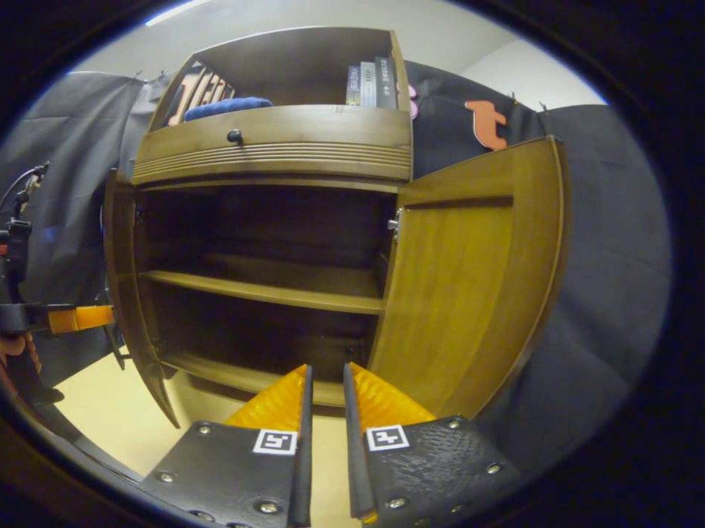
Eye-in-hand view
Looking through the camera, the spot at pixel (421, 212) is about 9.8 inches away.
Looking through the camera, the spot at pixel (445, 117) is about 26.0 inches away.
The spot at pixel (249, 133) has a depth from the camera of 11.5 inches.
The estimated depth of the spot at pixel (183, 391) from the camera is 15.7 inches.
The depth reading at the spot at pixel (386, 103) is 15.2 inches.
